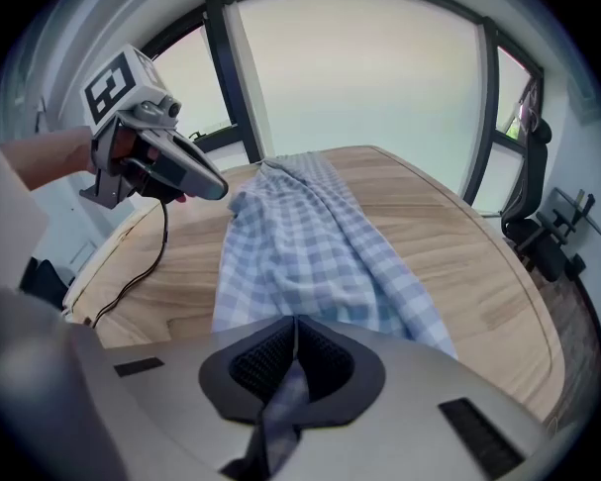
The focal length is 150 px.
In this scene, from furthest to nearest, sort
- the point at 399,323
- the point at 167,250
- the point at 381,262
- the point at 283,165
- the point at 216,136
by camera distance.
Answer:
the point at 216,136 → the point at 283,165 → the point at 167,250 → the point at 381,262 → the point at 399,323

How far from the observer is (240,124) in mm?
668

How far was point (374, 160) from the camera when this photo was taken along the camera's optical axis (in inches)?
14.62

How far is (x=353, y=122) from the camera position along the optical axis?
730mm

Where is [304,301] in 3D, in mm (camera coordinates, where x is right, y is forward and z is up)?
(3, 117, -50)

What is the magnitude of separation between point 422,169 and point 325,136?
75.4 centimetres

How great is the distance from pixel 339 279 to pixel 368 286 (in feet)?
0.088

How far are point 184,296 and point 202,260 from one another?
0.055m

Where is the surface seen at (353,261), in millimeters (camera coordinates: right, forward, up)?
(50, 135, -20)

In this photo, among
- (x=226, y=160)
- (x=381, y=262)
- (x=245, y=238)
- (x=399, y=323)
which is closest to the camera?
(x=399, y=323)

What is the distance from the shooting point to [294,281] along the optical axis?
0.422ft

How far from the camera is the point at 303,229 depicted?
0.553 feet

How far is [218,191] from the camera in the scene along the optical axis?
0.143 m

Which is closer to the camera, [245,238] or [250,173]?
[245,238]

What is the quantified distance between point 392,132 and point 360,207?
95.8cm

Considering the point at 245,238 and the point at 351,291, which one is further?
the point at 245,238

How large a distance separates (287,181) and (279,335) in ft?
0.865

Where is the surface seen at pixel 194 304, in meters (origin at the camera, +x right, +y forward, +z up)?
(-0.115, 0.134, -0.069)

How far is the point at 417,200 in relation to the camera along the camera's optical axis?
0.205 meters

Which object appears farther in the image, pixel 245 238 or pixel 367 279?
pixel 245 238

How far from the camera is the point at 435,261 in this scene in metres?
0.124

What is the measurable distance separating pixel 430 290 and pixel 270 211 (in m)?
0.202

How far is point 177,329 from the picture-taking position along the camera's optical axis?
0.113 metres
